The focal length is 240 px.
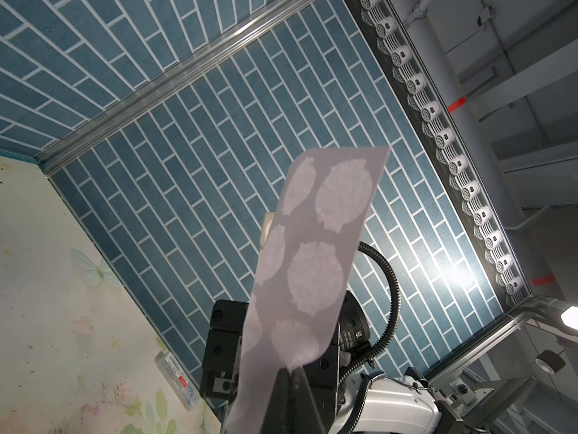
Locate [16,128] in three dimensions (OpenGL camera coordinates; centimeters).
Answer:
(-52.0, 15.8, -47.8)

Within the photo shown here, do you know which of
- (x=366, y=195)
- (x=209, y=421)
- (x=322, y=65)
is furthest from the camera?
(x=322, y=65)

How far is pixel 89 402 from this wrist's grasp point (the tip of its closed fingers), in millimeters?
431

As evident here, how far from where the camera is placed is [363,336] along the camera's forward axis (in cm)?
23.7

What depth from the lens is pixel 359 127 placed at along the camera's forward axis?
683mm

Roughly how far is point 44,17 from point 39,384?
1.552 feet

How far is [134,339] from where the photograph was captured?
19.33 inches

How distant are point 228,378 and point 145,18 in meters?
0.571

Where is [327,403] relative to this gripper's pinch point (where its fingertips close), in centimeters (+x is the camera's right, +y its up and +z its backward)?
(2.3, -4.8, -4.7)

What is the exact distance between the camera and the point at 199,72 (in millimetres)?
620

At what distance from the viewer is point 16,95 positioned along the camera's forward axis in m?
0.429

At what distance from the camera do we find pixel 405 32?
0.679 m

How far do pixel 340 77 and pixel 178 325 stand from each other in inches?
29.47

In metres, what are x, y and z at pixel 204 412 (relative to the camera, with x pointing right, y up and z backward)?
(-0.203, -0.440, -0.559)

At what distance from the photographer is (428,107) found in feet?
2.304

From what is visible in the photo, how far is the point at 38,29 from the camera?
14.75 inches

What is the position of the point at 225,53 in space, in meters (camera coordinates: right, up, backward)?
(-0.158, 0.376, -0.628)

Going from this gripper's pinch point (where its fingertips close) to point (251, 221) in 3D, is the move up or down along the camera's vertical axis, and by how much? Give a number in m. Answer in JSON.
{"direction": "up", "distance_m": 0.042}

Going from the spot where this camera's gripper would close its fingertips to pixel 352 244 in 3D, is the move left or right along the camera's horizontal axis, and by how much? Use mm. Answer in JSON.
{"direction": "right", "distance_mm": 24}

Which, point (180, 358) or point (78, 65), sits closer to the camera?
point (78, 65)

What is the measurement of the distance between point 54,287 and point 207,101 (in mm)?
484

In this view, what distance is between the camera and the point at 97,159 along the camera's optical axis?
60.0 cm

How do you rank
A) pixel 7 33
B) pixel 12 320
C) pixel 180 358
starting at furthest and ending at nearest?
pixel 180 358 > pixel 7 33 > pixel 12 320

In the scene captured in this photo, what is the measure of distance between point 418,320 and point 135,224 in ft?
2.658

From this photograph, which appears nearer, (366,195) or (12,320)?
(366,195)

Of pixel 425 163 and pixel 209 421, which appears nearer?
pixel 209 421

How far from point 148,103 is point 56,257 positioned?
37.1 centimetres
